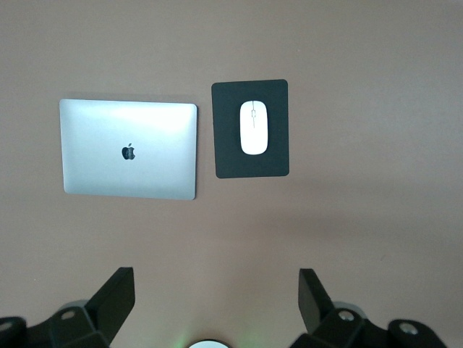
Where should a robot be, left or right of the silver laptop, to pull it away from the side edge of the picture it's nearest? right
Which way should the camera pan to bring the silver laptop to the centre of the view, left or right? left
